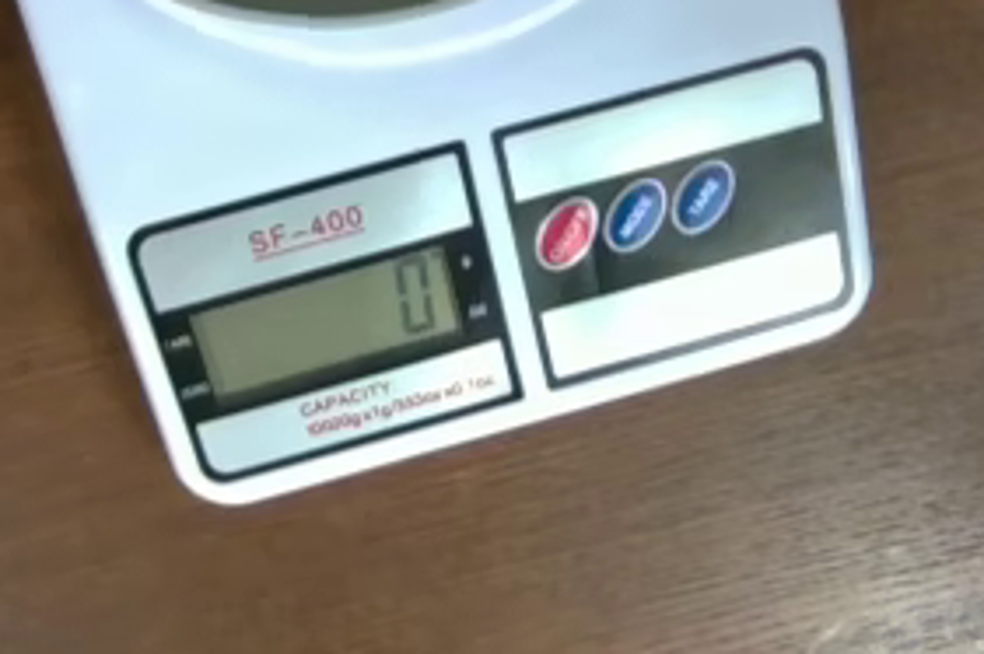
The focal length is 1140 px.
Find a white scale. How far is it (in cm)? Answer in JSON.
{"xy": [439, 246], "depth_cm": 22.7}
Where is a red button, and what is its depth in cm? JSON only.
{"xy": [572, 225], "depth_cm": 22.9}
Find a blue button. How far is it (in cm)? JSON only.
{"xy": [705, 190], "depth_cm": 23.0}
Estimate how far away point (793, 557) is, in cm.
26.9
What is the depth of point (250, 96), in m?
0.21
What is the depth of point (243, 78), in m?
0.21
